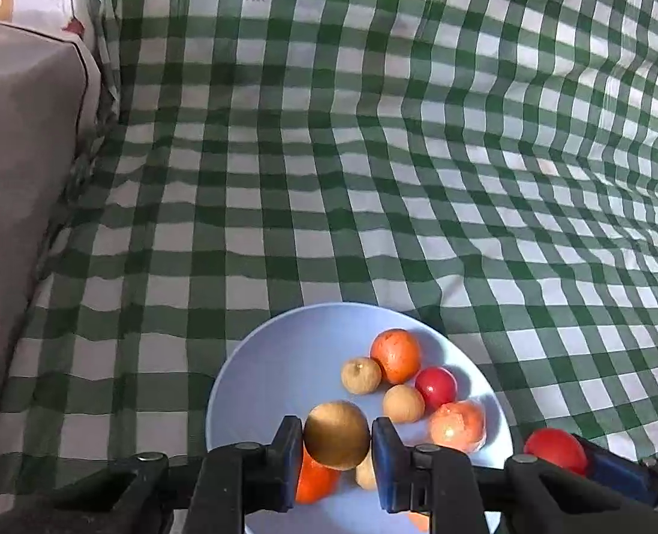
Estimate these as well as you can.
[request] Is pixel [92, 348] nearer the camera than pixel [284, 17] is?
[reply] Yes
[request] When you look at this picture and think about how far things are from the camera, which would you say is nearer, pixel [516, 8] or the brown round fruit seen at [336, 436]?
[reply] The brown round fruit seen at [336, 436]
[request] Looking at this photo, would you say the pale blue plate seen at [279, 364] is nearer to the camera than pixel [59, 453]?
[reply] No
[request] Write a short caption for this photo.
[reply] Gripper over a plate of round items
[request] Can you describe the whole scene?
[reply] A black gripper reaches over a pale blue plate holding round, fruit-like items in orange, red and brown. The plate rests on a green and white checked cloth, with a grey cushion-like object at the left edge.
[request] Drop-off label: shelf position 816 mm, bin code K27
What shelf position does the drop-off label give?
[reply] The label gives a shelf position of 816 mm.
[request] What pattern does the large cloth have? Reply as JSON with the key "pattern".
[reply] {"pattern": "checked"}
